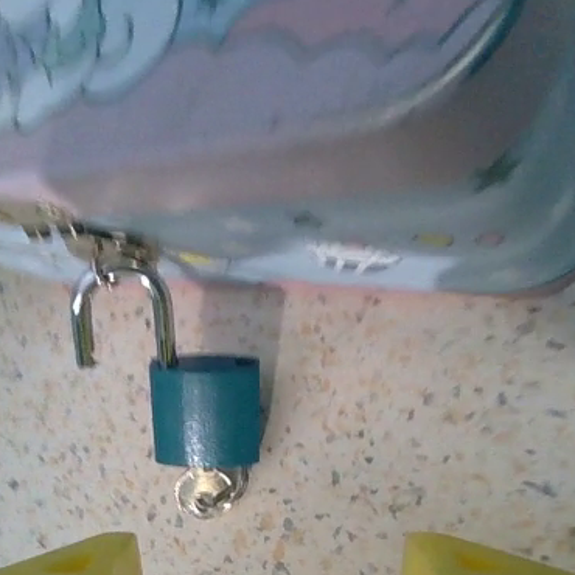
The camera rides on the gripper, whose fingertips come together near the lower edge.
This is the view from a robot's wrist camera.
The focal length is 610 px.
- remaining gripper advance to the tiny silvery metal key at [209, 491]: 4.9 centimetres
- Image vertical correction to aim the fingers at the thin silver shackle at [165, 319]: Up
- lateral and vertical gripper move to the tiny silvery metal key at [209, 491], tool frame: Left: 1.5 centimetres; down: 2.8 centimetres
